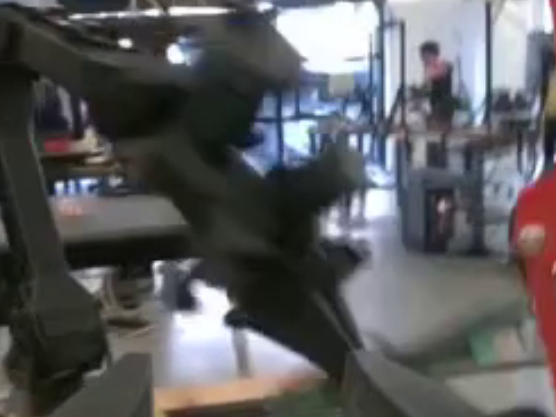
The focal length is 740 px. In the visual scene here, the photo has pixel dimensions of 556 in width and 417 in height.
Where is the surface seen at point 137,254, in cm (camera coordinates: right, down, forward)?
(-23.8, 7.8, 121.2)

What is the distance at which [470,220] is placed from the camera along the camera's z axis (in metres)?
5.22

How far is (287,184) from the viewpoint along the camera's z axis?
46.5 cm

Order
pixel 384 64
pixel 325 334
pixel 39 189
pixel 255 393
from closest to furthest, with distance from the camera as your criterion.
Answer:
1. pixel 325 334
2. pixel 39 189
3. pixel 255 393
4. pixel 384 64

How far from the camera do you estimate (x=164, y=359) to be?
11.297 ft

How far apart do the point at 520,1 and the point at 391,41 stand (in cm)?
87.6

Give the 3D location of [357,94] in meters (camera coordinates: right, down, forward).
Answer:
(0.555, -0.830, 5.578)

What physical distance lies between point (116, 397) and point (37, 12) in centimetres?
60.1

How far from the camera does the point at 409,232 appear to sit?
5408 mm

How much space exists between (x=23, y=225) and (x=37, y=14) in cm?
19.0

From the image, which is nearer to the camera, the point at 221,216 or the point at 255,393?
the point at 221,216

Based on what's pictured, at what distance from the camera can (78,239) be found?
46.57 inches

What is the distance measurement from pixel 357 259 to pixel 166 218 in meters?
0.82

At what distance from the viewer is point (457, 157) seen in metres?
5.35

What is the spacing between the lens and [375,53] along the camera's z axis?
5.54 metres

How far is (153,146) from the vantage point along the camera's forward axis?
1.619 feet

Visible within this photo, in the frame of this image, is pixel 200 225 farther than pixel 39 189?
No

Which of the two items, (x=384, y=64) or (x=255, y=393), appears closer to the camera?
(x=255, y=393)

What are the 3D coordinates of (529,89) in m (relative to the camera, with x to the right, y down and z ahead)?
(1.647, -0.781, 5.200)

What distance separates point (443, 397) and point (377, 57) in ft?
18.39

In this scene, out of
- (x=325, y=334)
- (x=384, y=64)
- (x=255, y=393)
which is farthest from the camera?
(x=384, y=64)

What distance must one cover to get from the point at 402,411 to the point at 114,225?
119.7 centimetres

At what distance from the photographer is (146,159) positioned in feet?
1.63
